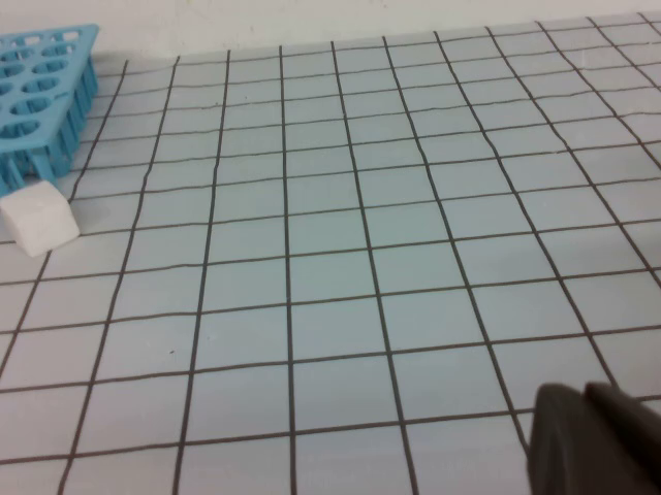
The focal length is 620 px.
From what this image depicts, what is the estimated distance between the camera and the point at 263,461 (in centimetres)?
25.1

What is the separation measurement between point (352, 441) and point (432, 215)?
15.4cm

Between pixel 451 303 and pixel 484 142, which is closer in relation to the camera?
pixel 451 303

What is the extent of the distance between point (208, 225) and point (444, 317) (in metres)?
0.15

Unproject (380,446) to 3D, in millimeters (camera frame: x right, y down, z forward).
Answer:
(23, 77, 253)

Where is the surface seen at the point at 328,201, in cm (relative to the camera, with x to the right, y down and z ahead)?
(0.4, -3.3, 37.6)

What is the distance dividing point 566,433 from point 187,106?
0.42m

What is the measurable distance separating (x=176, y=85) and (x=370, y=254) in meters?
0.25

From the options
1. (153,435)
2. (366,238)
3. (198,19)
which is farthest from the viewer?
(198,19)

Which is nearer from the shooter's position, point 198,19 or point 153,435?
point 153,435

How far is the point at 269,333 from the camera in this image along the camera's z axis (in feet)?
0.99

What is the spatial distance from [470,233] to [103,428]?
210 millimetres

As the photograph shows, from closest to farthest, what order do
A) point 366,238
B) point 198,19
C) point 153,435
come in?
point 153,435 → point 366,238 → point 198,19

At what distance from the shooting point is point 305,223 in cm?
36.1

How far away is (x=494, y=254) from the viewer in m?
0.33

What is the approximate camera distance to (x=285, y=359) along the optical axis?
0.29 meters

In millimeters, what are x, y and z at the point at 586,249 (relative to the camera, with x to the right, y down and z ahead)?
(139, -3, 332)

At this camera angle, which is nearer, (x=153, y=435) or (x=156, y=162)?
(x=153, y=435)

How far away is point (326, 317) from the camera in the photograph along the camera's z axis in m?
0.31

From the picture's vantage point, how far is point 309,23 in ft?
1.73

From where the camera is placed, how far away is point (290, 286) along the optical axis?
324 millimetres

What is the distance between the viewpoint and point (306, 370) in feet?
0.93

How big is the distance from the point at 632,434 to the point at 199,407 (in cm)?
20.9
